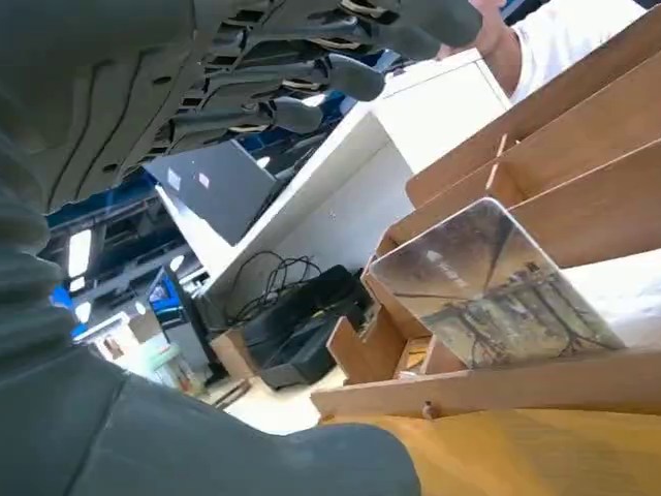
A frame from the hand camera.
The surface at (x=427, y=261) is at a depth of 4.6 inches.
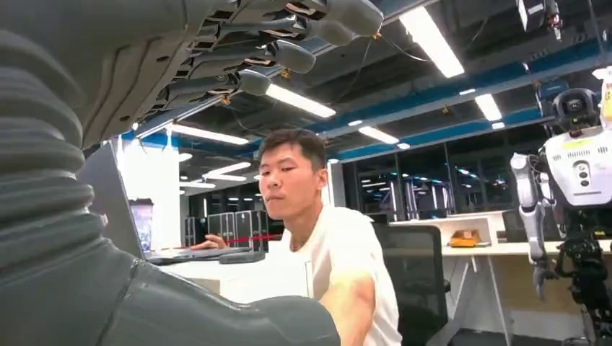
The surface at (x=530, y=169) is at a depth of 60.1 inches.
